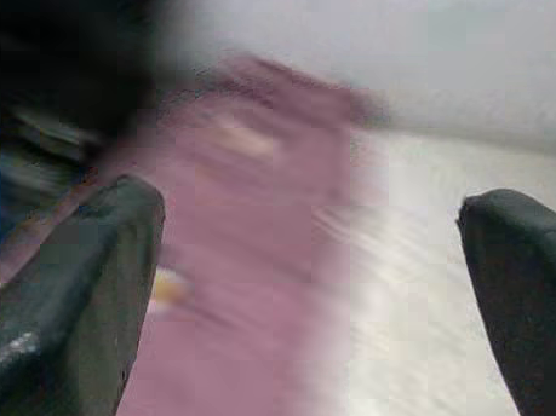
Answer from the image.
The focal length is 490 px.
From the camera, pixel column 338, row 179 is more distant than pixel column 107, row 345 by 31.9 in.
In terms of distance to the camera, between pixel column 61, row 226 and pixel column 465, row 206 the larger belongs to pixel column 465, row 206.
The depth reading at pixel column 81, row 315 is 2.4 in.
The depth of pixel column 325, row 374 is 21.5 in.
